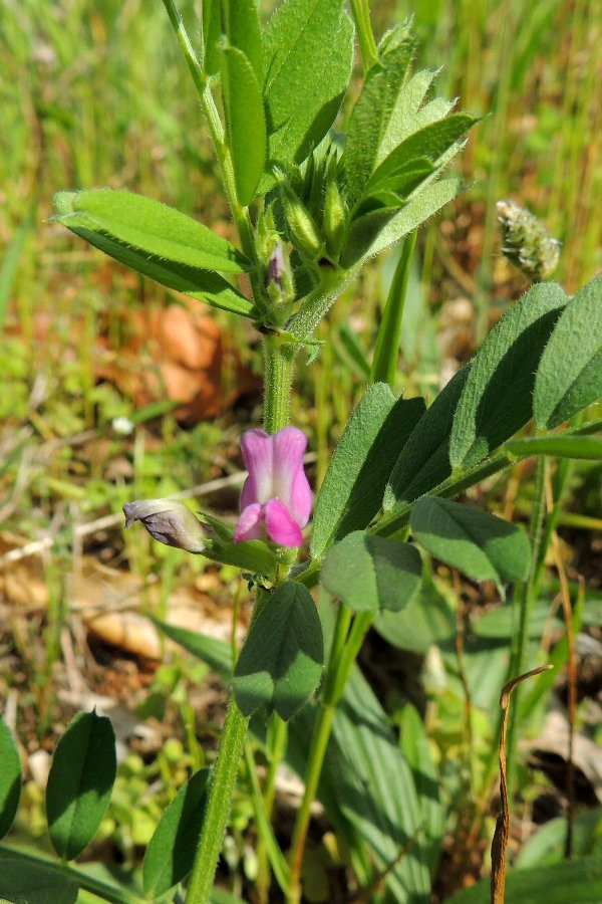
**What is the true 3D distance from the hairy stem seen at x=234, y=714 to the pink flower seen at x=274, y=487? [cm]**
3

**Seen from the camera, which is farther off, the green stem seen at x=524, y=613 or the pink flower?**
green stem

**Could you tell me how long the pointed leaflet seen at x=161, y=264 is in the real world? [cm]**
2

